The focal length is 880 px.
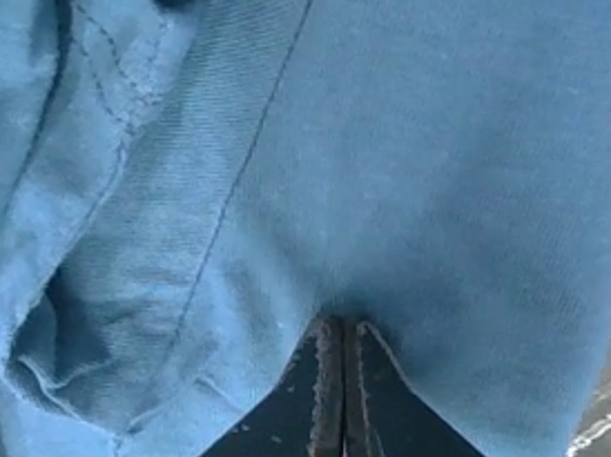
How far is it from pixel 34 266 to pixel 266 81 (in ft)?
0.165

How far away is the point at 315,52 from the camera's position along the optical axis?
125mm

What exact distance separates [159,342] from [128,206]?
0.027m

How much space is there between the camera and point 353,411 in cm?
10.3

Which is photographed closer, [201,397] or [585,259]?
[585,259]

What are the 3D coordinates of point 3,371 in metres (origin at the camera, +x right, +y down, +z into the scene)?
(-0.053, 0.025, 0.155)

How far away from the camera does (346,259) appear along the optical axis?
136mm

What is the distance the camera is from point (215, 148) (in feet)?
0.441

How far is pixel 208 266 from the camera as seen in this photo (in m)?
0.145

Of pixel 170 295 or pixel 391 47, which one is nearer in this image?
pixel 391 47

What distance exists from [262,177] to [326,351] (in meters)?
0.029

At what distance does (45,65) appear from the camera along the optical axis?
0.426 ft

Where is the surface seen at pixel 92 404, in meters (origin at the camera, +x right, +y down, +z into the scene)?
(-0.038, 0.032, 0.159)

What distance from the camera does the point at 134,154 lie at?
0.136 meters

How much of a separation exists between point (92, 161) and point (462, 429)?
7.3cm

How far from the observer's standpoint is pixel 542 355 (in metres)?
0.135

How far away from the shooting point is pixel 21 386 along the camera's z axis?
6.20 inches

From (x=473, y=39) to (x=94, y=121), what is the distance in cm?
5.7

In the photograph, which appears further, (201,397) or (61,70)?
(201,397)

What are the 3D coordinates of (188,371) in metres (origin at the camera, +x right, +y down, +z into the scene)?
(-0.020, 0.025, 0.155)
